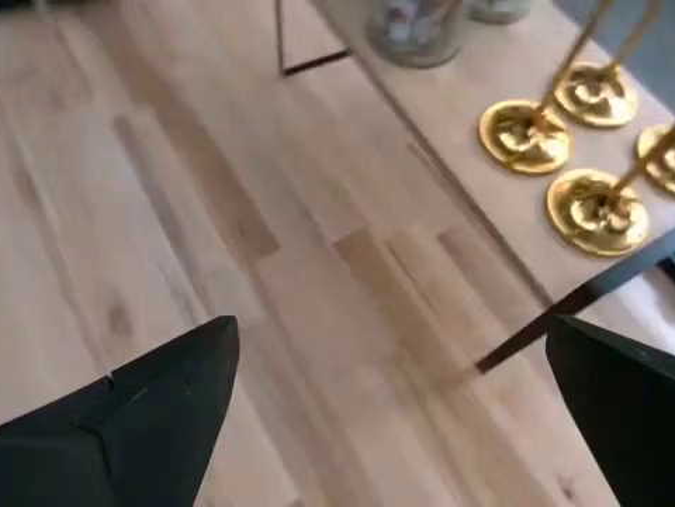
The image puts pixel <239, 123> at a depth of 0.517 metres.
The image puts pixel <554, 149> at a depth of 0.313 metres.
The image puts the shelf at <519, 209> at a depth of 0.299 metres.
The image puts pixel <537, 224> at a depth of 0.294 metres.
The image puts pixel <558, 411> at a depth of 0.384 metres.
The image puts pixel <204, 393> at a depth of 0.088 metres.
